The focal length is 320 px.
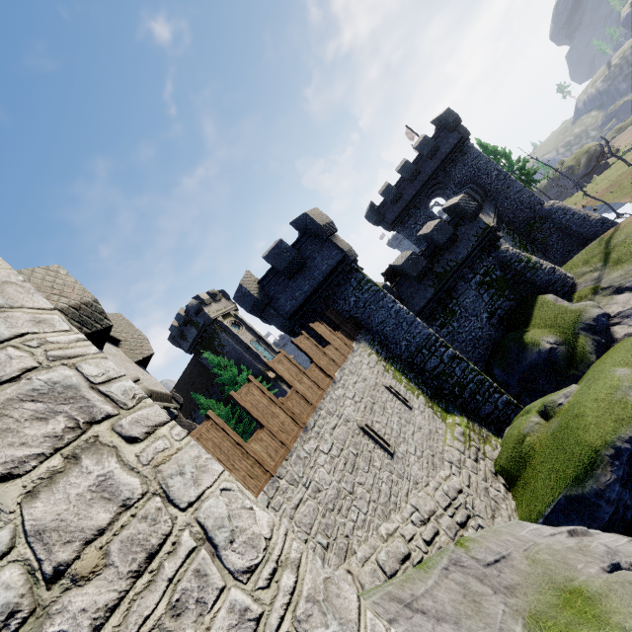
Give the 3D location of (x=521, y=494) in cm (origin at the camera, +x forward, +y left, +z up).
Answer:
(1199, -781, -676)

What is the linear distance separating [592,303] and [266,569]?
72.4 ft

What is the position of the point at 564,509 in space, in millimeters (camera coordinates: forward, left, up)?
(10203, -8019, -6233)

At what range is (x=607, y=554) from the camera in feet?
20.0

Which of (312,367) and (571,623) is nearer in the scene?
(571,623)

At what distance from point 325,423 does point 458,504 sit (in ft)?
17.2

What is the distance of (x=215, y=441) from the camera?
726cm

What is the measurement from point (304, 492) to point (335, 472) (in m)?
1.30

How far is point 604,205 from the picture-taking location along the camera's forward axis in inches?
1024

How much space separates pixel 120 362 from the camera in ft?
25.1

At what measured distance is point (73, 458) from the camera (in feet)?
6.59

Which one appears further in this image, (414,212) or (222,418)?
(222,418)

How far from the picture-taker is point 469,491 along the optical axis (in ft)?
37.0

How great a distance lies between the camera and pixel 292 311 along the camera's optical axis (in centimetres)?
1691

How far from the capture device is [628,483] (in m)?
9.46

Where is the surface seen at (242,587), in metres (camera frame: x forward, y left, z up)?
(2.04, 0.48, -1.75)

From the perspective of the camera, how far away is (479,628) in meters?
4.32

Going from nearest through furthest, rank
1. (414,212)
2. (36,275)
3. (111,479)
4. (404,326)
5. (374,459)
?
(111,479)
(36,275)
(374,459)
(404,326)
(414,212)

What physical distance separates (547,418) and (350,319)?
32.0 ft

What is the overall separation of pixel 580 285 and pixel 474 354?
7.90 meters

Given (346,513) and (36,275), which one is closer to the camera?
(36,275)

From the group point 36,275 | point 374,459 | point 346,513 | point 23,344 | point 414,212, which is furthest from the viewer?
point 414,212

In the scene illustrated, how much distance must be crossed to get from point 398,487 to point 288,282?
11.0 meters
